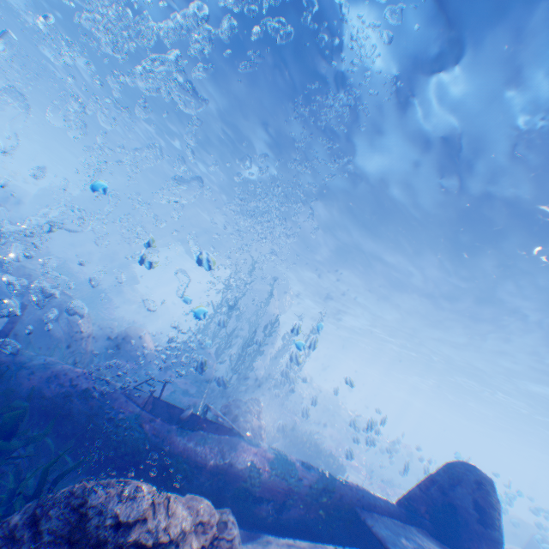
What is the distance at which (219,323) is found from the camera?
10.7 meters

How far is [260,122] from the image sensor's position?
1316 cm

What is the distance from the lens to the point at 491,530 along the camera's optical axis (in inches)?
203

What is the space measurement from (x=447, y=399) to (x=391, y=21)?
51.1 metres

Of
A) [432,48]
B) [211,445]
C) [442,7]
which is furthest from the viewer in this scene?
[432,48]

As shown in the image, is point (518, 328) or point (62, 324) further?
point (518, 328)

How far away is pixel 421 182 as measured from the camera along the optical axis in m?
11.5

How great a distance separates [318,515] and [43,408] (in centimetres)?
537

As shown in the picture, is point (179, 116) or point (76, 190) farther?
point (76, 190)

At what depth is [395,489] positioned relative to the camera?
68.1ft

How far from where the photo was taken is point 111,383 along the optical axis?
18.6ft

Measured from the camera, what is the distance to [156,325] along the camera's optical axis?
37.6 meters

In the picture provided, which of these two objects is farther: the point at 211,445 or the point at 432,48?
the point at 432,48

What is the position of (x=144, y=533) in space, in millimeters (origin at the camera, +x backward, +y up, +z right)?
(-2787, -2626, -1320)

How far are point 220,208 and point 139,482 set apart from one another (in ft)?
75.3

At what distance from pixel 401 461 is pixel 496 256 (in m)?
23.4

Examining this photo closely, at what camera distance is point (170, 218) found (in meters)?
29.7

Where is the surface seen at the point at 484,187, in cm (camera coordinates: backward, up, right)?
(-1029, 326, 786)

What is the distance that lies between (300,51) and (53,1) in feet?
43.7

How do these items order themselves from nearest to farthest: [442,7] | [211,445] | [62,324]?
[211,445]
[442,7]
[62,324]

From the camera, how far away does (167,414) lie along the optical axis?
19.4ft

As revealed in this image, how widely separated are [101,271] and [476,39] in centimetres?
3131

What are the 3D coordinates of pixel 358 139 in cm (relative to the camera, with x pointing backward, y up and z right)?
(-1126, 554, 343)
